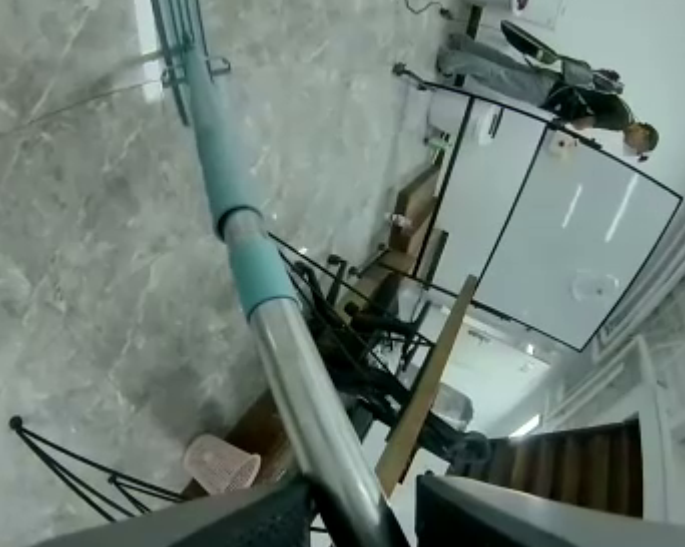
Estimate how far the spot at pixel <349, 271> lies from the shaft located at <329, 447> in the physical scene.
a) 1.3 m b) 2.0 m
b
Tell me: the shaft located at <329, 447> or the spot at pixel <525, 401>, which is nearer the camera?
a) the spot at pixel <525, 401> b) the shaft located at <329, 447>
b
How far from the spot at pixel <525, 401> is the spot at pixel <557, 239>?
a) 3.6 m b) 7.2 m c) 5.0 m
a
the camera and the spot at pixel <557, 239> less than 4 m apart?
a) No b) Yes
b
what is distance between the spot at pixel <507, 203> and the spot at pixel <477, 303>
a) 0.8 m b) 1.5 m c) 2.8 m
b
Say which is nearer to the lens: the spot at pixel <477, 303> or the spot at pixel <243, 371>.
a) the spot at pixel <243, 371> b) the spot at pixel <477, 303>
a
